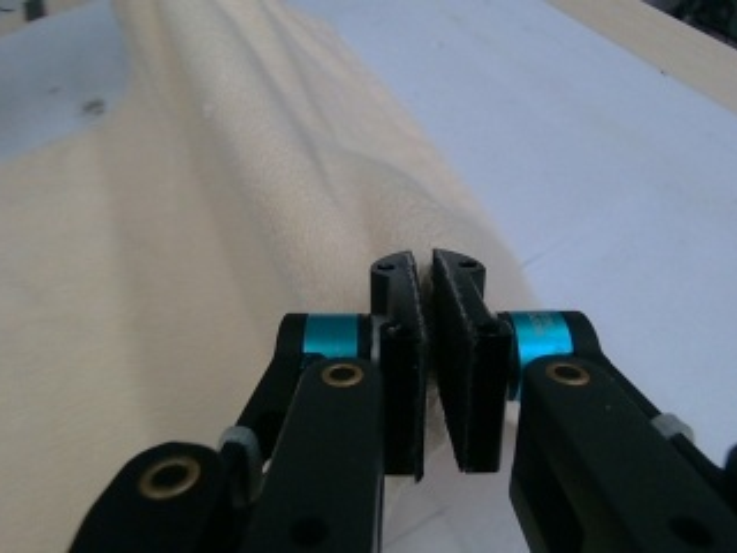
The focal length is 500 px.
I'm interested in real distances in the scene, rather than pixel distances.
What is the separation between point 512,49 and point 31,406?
0.359 m

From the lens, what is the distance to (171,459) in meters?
0.058

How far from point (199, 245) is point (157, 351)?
66mm

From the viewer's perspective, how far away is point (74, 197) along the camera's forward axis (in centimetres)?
32.0

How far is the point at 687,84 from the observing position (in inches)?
12.06

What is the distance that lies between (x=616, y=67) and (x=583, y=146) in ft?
0.261

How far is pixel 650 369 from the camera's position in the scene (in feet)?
0.687

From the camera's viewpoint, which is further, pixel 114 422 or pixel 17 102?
pixel 17 102

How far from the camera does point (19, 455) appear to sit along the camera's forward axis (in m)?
0.224

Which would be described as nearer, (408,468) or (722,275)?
(408,468)

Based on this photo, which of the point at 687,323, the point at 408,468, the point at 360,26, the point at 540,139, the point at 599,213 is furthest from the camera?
the point at 360,26

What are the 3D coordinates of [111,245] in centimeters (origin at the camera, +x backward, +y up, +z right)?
(-29.1, 1.8, -14.9)

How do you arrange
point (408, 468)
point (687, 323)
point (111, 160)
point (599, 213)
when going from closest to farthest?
1. point (408, 468)
2. point (687, 323)
3. point (599, 213)
4. point (111, 160)

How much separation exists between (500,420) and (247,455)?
0.042 meters

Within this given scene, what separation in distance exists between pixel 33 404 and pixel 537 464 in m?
0.252

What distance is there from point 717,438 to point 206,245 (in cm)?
25.6

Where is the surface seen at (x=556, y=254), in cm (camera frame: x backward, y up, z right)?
(-24.8, 1.1, 9.3)

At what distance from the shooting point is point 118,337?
0.831 ft

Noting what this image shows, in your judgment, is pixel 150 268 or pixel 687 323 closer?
pixel 687 323

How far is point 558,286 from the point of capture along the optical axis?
9.33 inches

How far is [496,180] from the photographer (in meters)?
0.280

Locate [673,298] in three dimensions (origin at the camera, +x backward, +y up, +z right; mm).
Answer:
(-226, -10, 139)

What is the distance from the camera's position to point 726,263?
0.762 feet
